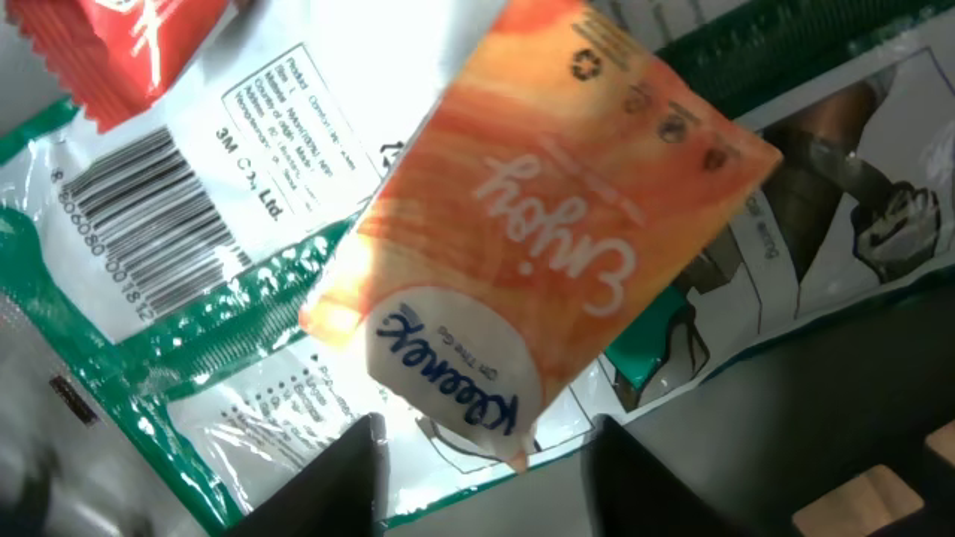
Please give the horizontal and the vertical move that line up the jaws with the red snack bag at pixel 117,45. (Unit: inches) Left: 2.6 in; up: 2.8 in.
